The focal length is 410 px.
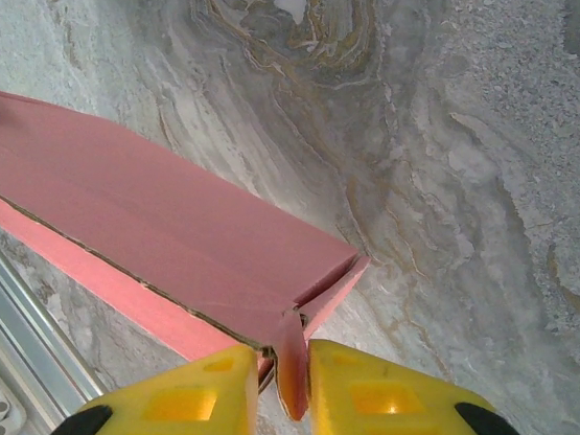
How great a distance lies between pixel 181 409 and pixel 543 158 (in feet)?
0.657

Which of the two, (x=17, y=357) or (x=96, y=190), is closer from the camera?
(x=96, y=190)

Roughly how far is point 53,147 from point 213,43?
0.131 meters

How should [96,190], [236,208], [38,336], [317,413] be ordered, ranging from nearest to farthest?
[317,413]
[96,190]
[236,208]
[38,336]

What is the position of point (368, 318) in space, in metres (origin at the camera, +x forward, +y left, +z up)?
(0.235, -0.044, -0.057)

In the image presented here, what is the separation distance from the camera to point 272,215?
17.4 centimetres

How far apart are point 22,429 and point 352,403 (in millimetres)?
385

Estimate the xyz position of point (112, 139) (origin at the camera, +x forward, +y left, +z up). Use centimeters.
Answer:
(18.8, 8.4, 3.7)

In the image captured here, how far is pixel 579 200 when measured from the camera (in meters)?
0.196

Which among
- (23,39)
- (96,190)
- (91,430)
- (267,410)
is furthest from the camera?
(23,39)

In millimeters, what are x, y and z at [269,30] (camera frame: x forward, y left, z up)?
(237, 12, 110)

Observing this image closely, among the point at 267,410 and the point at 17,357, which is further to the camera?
the point at 17,357

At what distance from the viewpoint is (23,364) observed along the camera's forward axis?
13.10 inches

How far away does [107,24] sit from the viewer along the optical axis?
0.274 metres

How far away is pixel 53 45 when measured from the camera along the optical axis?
0.292 meters

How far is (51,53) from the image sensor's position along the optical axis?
0.962 feet

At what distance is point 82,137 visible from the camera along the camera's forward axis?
0.580ft

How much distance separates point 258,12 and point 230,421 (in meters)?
0.234

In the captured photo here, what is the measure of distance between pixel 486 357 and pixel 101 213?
20.0 centimetres

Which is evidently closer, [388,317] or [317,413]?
[317,413]

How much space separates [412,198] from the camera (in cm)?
22.1

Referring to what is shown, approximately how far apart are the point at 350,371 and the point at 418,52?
0.187 metres

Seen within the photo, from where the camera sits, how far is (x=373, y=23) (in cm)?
21.8
